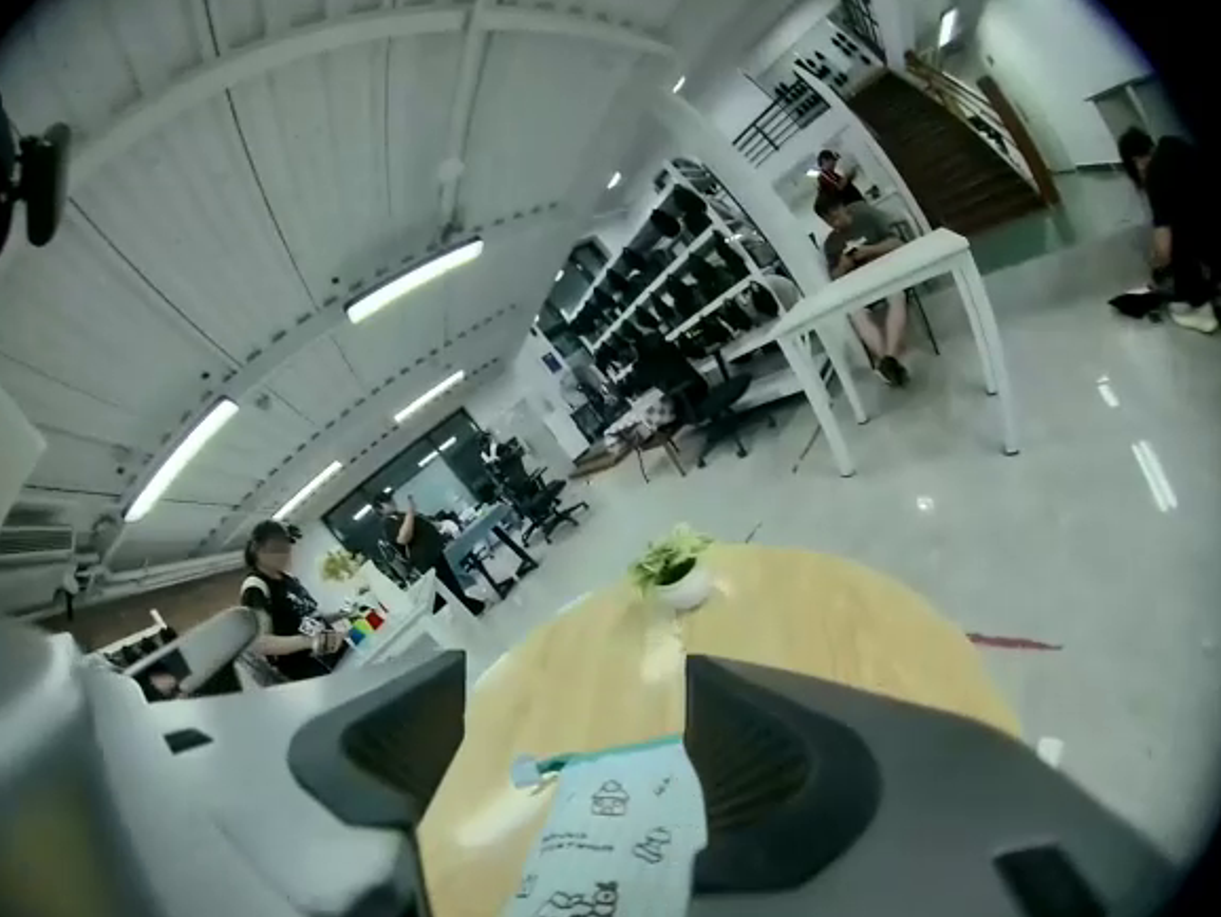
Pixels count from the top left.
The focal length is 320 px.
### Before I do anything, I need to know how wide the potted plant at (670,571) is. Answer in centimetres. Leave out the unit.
7.5

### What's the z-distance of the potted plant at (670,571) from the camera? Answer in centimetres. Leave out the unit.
30.0

